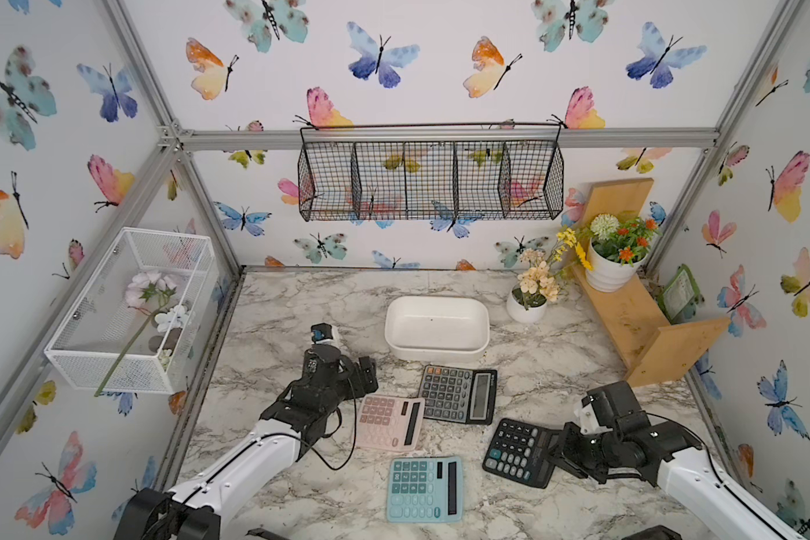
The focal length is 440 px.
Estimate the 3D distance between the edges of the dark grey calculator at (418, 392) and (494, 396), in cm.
17.0
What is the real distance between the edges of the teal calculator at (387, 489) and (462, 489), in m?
0.143
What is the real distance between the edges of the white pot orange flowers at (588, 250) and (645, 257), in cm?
12.2
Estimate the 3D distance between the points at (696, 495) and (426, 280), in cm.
82.1
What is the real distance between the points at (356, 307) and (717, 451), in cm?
87.5
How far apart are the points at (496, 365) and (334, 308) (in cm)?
44.7
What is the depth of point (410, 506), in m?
0.816
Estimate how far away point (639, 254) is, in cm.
98.7
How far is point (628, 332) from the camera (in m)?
1.004
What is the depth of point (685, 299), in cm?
111.1
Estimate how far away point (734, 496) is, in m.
0.498
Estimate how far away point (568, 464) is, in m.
0.733
